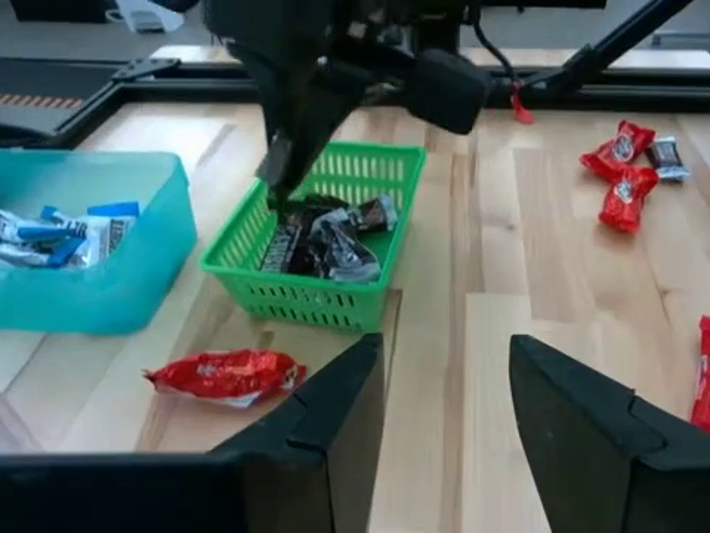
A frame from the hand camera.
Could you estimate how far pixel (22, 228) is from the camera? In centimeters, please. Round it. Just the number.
36

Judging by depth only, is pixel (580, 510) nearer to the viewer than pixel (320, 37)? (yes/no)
Yes.

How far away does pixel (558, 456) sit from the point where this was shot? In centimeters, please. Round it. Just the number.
8

